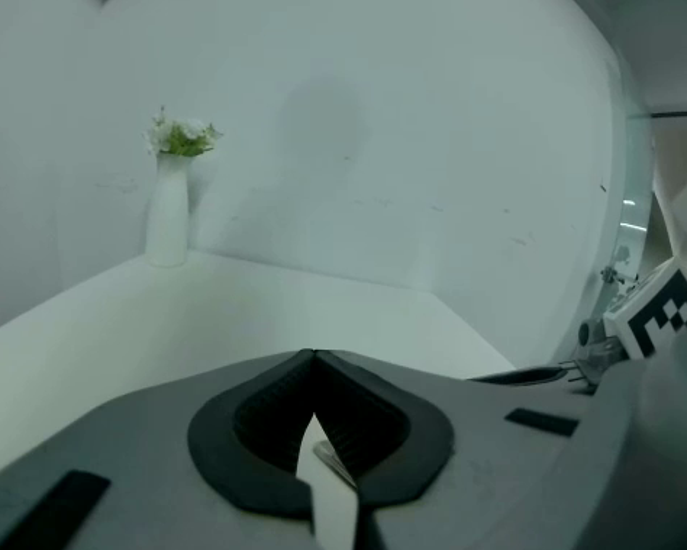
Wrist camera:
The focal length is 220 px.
Operator: Estimate the true distance between the point at (474,169) and the point at (393,129). Report lengths in centimetres. Round it.
Robot: 27
Operator: I need to know: is the point at (474,169) over 85 centimeters from the camera? (Y/N)
Robot: N
Operator: Depth of the point at (326,86) from the viewer in centimetres? Round it.
Robot: 42
